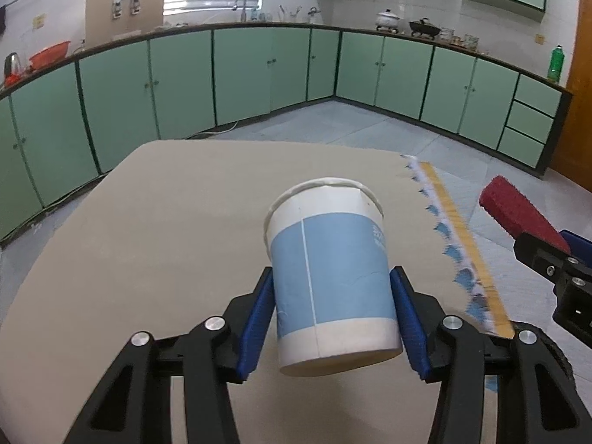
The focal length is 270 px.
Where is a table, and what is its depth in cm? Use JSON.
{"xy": [160, 233], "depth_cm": 24.6}
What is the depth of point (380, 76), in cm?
215.8
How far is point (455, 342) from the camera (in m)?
0.06
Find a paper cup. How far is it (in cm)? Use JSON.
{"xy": [331, 277], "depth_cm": 9.3}
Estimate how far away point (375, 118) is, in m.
2.21
